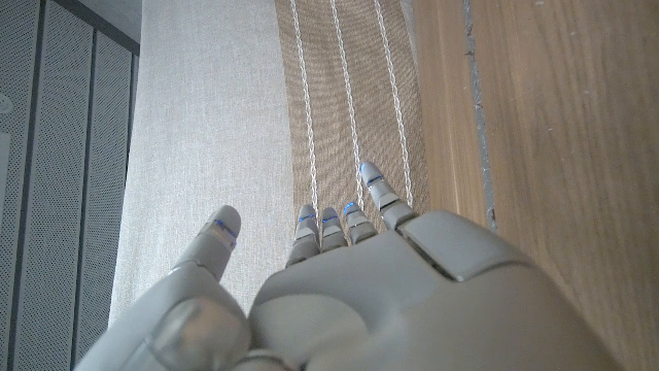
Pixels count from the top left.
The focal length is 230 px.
> Which one is less deep in the scene, the striped curtain at [350, 94] or the spot at pixel [509, 46]?
spot at pixel [509, 46]
> Which one is closer to the lens, the spot at pixel [77, 248] or the spot at pixel [270, 30], in this image?
spot at pixel [270, 30]
> How far is the spot at pixel [270, 30] away from the striped curtain at [350, 94] (mm)? Number only.
292
